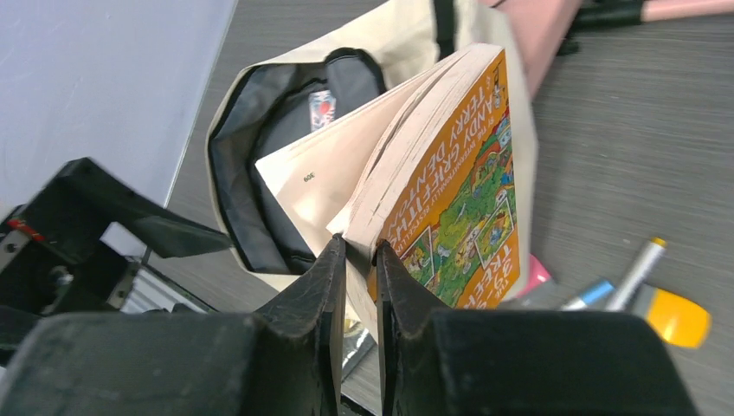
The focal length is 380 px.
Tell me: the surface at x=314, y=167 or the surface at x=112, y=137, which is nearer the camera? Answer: the surface at x=314, y=167
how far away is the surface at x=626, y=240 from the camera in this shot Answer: about 14.5in
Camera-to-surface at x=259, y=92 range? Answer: about 19.5in
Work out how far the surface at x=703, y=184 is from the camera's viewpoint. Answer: about 13.6in
